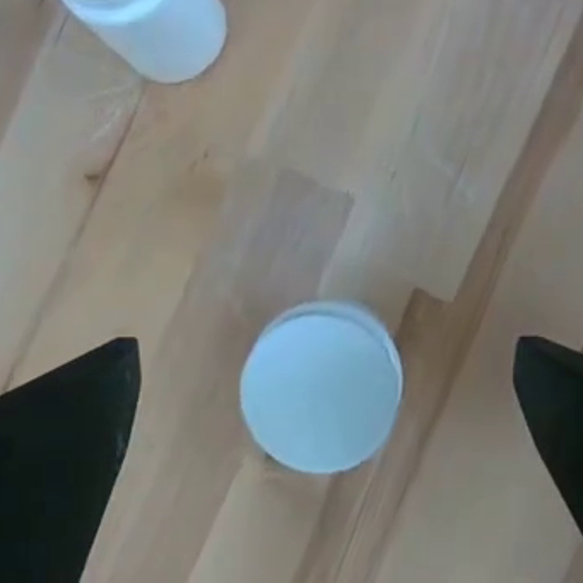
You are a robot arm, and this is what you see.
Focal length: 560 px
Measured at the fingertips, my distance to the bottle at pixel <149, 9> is 11.3 centimetres.
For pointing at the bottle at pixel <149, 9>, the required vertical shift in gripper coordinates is up.
